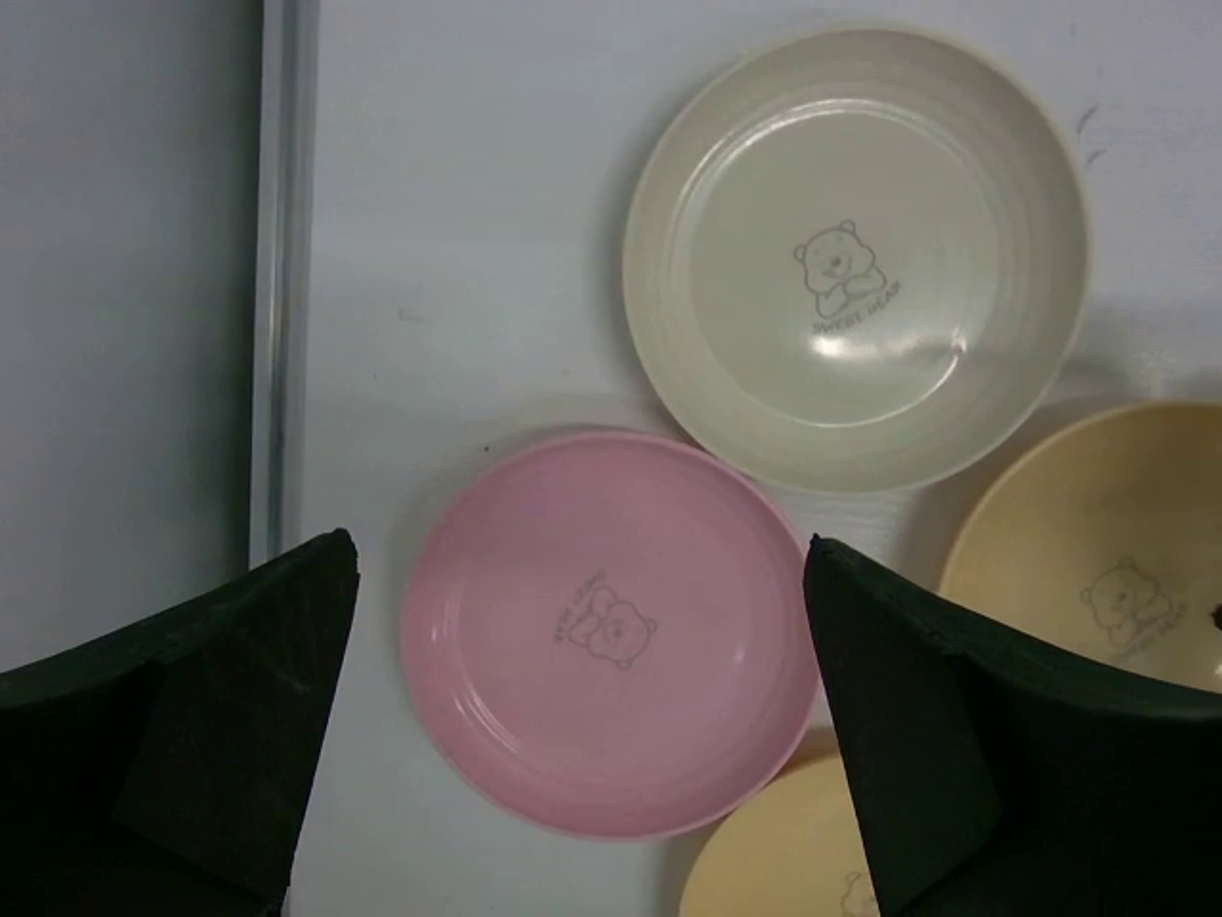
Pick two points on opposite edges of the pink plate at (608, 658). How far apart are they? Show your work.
Actual span: about 19.7 cm
Edges: (579, 437), (633, 838)
Span in the image = sqrt((633 - 579)^2 + (838 - 437)^2) = 405 px
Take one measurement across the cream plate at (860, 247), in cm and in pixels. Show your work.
Actual span: about 20.5 cm
Edges: (625, 259), (1087, 259)
Span in the image = 1087 - 625 = 462 px
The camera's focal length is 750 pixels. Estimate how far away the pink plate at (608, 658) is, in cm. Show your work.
Depth = focal length * actual span / span in the image = 750 * 19.7 / 405 = 36.5 cm
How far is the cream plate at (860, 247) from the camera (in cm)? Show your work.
Depth = focal length * actual span / span in the image = 750 * 20.5 / 462 = 33.3 cm
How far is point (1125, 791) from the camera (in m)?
0.06
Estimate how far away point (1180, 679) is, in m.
0.35
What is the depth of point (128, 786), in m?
0.08
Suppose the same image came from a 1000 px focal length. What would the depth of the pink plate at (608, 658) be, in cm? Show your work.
Depth = focal length * actual span / span in the image = 1000 * 19.7 / 405 = 48.6 cm
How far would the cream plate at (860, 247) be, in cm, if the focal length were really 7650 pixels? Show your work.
Depth = focal length * actual span / span in the image = 7650 * 20.5 / 462 = 339.4 cm
